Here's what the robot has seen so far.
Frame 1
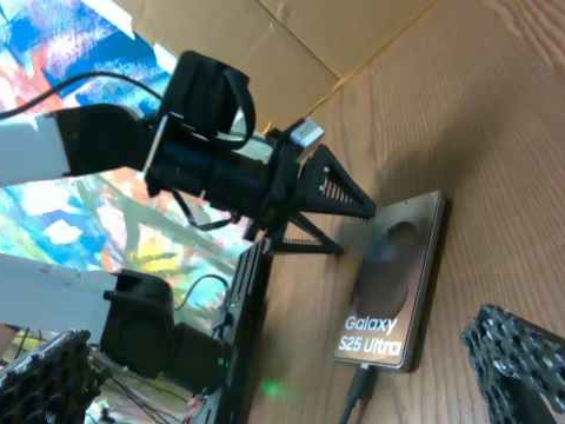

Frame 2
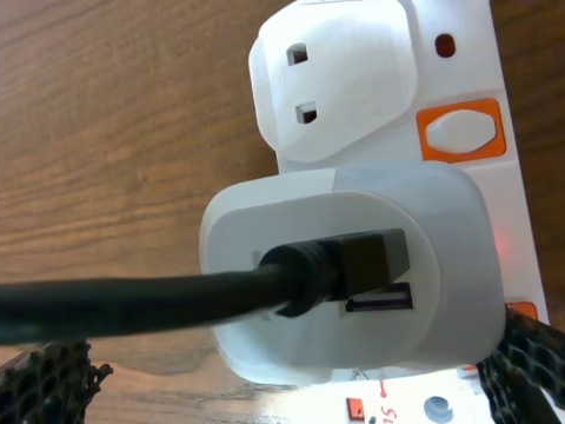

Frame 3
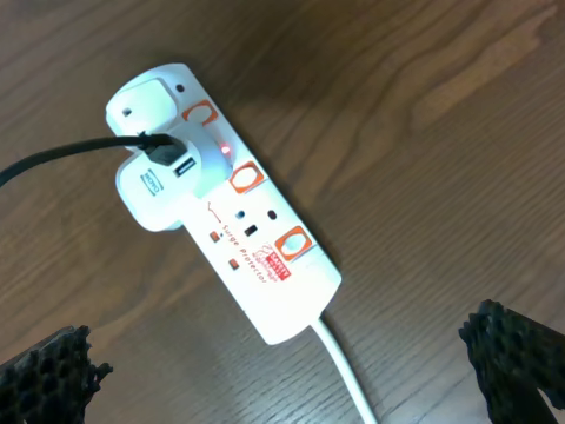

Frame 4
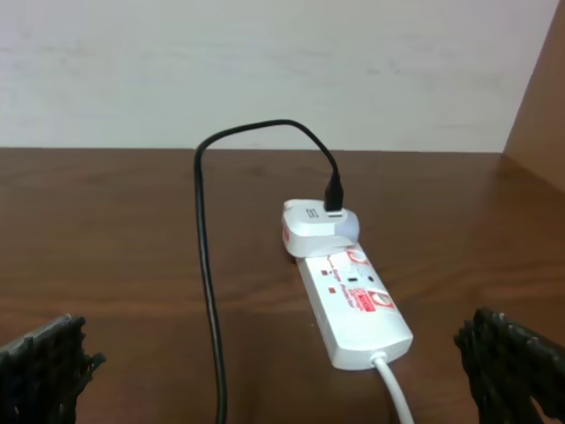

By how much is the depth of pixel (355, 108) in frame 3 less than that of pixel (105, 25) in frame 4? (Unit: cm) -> 21.2
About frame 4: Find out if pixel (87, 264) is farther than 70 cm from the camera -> No
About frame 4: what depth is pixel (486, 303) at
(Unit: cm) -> 36.4
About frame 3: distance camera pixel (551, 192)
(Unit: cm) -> 26.6
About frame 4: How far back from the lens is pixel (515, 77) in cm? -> 64.8
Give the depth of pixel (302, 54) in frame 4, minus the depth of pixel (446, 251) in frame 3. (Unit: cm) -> 29.5
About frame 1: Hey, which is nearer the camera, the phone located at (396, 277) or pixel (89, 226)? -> phone located at (396, 277)
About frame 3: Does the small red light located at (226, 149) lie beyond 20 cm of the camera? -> Yes
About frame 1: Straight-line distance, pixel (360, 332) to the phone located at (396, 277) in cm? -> 5.5
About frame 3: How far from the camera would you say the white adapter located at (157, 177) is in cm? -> 22.5
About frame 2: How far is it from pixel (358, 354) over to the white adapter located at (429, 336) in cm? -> 1.5
